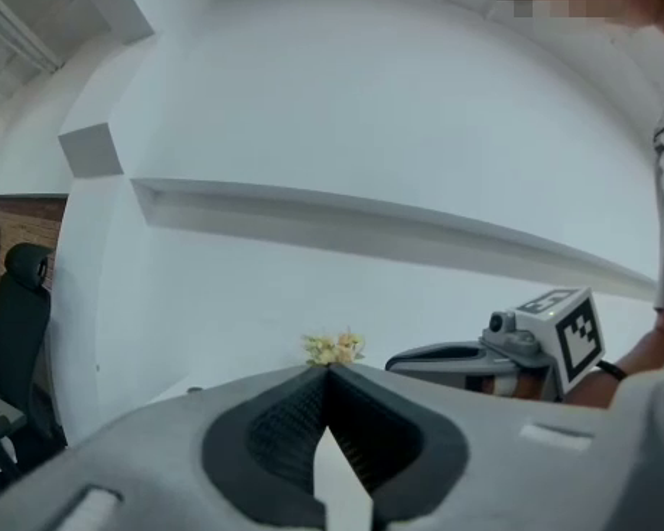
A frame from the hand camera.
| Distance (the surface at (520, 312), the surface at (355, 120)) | 72.1 cm |
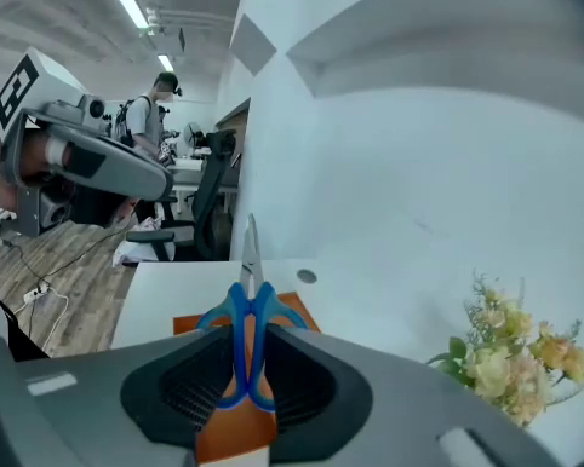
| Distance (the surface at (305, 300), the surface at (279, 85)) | 78.4 cm |
